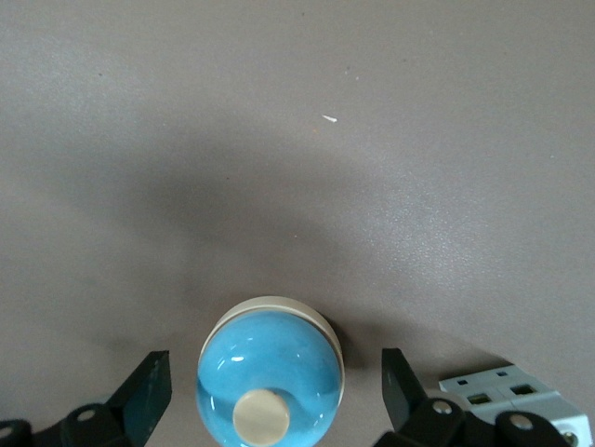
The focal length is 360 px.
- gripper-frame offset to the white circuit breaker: 9.0 cm right, then 0.4 cm down, then 2.3 cm back
